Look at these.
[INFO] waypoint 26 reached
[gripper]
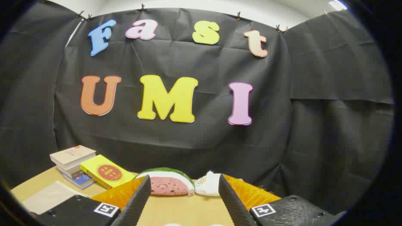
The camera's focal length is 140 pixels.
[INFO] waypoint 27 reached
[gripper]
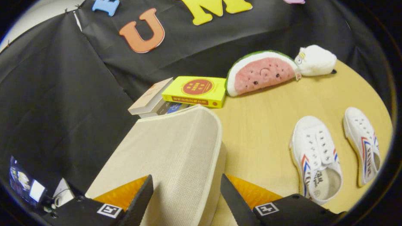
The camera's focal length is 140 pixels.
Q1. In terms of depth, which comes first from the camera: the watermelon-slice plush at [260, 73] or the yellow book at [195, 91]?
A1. The watermelon-slice plush

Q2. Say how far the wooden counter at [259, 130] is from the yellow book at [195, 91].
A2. 12.6 inches

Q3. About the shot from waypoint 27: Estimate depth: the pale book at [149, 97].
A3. 23.8 inches

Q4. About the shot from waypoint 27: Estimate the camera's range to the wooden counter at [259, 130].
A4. 13.8 inches

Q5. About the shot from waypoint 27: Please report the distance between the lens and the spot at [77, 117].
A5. 25.4 inches

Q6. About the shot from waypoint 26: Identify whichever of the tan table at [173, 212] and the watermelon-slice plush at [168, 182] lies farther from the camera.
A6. The watermelon-slice plush

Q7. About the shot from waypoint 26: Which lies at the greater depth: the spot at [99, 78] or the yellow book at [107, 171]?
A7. The spot at [99, 78]

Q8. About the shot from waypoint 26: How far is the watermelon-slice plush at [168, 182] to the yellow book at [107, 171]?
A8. 12.6 inches

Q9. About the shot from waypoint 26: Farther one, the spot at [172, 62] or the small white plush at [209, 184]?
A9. The spot at [172, 62]

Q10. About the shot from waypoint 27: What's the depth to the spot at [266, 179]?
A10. 8.8 inches

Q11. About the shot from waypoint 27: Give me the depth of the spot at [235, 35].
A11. 24.4 inches

